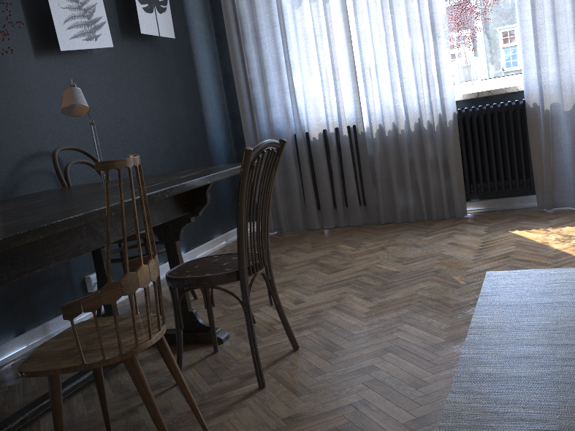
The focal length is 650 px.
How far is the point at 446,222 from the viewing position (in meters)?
4.46

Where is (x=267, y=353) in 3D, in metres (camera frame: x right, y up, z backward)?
(-0.08, -0.54, -2.50)

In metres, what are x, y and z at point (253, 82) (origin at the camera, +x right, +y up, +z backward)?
(-0.26, 1.01, -4.96)

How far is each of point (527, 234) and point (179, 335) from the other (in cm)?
229

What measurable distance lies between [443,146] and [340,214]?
2.94ft

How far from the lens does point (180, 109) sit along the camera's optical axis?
4567 millimetres

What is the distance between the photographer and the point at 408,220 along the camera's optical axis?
470 centimetres

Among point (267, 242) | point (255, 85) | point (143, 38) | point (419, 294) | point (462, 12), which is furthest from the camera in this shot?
point (255, 85)

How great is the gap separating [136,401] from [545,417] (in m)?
1.33

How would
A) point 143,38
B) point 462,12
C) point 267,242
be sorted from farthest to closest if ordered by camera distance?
point 462,12, point 143,38, point 267,242

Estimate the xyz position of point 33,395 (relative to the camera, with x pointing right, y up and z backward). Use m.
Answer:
(-0.97, -0.69, -2.45)

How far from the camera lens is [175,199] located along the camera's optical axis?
8.39 feet

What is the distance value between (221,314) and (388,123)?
2103 mm

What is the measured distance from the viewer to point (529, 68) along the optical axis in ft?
13.8

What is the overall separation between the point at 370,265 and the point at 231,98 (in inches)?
86.4

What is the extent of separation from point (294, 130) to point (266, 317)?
2247 mm

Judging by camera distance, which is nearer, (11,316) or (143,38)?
(11,316)

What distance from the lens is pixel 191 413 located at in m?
2.07

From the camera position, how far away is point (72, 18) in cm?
346

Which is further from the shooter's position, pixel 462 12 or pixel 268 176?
pixel 462 12

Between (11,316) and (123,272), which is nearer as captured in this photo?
(11,316)

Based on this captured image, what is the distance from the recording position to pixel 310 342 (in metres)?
2.54

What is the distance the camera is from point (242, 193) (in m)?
2.11
